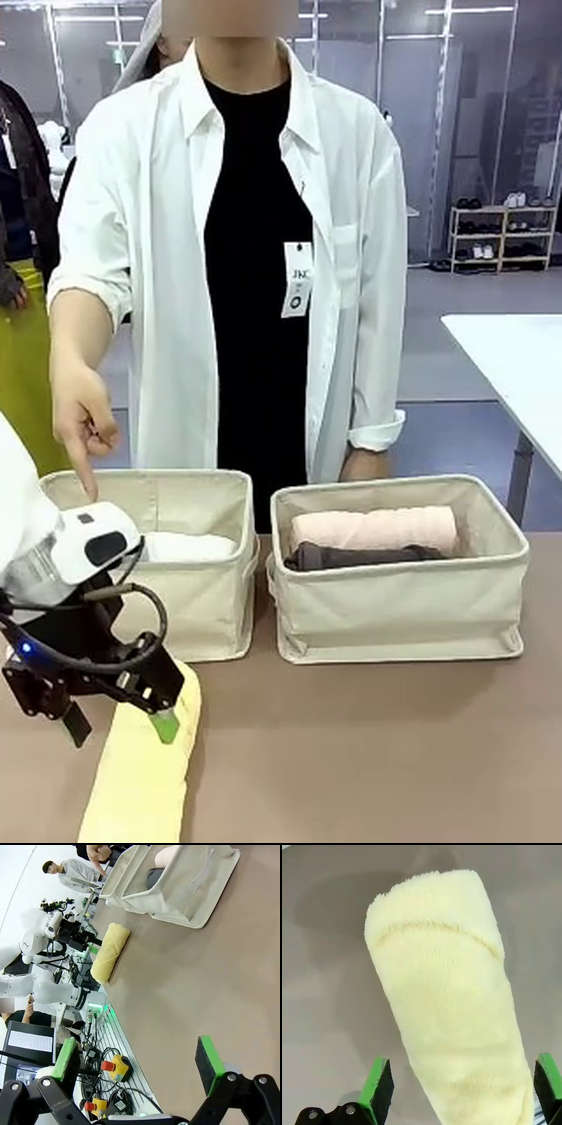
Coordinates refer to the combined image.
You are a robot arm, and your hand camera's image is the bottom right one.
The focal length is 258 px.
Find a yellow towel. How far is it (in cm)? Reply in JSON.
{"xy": [445, 1015], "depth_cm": 13.9}
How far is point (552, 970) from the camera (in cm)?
23.5
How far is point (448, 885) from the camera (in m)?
0.119
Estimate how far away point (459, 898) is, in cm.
12.0
